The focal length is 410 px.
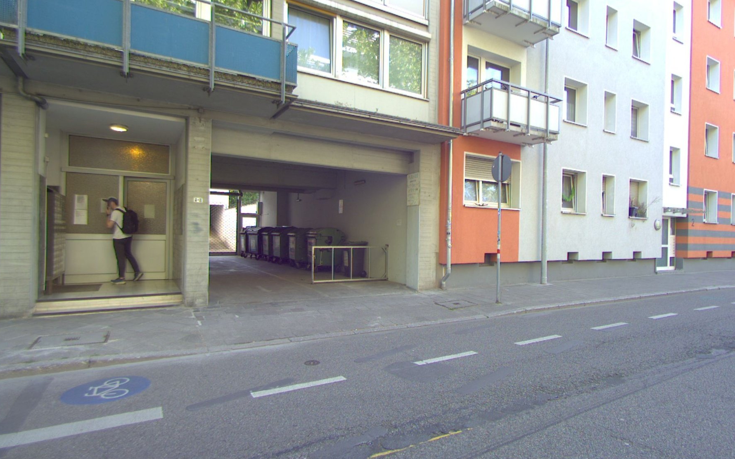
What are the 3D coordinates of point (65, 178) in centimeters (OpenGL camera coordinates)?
(-631, 101, -859)

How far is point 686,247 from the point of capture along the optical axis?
16.6 m

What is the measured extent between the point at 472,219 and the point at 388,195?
2.41 m

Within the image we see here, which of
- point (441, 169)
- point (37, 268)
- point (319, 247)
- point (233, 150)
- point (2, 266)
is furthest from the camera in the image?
point (319, 247)

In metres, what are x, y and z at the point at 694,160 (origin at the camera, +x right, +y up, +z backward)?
(13.80, 2.81, -16.94)

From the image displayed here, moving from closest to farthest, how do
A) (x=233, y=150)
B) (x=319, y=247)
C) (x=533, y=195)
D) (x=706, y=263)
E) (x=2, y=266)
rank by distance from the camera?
1. (x=2, y=266)
2. (x=233, y=150)
3. (x=533, y=195)
4. (x=319, y=247)
5. (x=706, y=263)

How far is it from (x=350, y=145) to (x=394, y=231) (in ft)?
8.98

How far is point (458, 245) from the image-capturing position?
10484 millimetres

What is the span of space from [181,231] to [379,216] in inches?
227

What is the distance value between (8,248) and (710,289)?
1633 cm

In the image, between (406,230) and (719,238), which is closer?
(406,230)

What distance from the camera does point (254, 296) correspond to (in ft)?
26.8

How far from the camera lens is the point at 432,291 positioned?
9745 millimetres

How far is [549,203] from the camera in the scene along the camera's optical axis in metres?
12.3

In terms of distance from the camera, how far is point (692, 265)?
17.3 m

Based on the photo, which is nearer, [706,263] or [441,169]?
[441,169]

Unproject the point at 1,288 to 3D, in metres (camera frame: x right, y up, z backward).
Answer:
(-5.52, -0.85, -6.23)

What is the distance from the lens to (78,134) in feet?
28.7

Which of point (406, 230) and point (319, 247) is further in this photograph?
point (319, 247)

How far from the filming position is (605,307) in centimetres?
852

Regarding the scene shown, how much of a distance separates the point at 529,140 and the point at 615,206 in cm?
521

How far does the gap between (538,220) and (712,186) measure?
38.9ft

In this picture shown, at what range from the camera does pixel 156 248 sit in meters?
9.50
